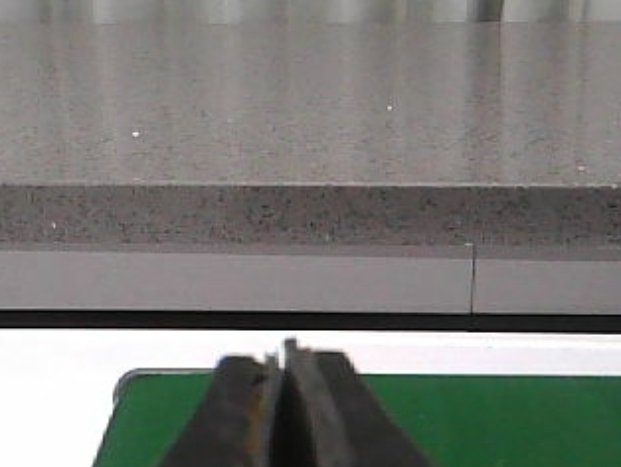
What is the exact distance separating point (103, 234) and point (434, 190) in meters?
0.202

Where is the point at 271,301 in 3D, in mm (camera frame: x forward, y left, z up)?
(611, 24, -43)

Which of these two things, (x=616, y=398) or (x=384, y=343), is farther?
(x=384, y=343)

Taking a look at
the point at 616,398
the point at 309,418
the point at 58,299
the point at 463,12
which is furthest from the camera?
the point at 463,12

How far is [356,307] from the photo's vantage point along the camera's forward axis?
0.611 m

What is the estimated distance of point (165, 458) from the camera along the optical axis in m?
0.092

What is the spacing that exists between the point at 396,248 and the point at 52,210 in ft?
0.694

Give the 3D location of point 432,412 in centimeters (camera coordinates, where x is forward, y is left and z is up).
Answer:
(39.2, -4.8, -7.1)

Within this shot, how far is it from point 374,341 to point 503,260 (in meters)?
0.092

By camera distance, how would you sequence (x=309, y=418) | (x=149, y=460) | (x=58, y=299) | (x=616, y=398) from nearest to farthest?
(x=309, y=418) < (x=149, y=460) < (x=616, y=398) < (x=58, y=299)

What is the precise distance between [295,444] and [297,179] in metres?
0.475

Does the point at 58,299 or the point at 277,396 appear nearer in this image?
the point at 277,396

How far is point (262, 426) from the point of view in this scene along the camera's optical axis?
99 mm

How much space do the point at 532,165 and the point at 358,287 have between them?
131 mm

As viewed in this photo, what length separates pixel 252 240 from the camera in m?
0.587

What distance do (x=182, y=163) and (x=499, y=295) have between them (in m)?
0.214

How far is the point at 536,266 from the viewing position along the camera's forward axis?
593 millimetres

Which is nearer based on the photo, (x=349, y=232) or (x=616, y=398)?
(x=616, y=398)

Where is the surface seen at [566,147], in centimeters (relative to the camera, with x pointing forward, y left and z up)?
(64.0, -16.7, 5.7)

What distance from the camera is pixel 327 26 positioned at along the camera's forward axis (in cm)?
113.3

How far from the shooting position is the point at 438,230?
0.580m

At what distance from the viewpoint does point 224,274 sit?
60.3cm

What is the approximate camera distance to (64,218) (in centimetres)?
58.7
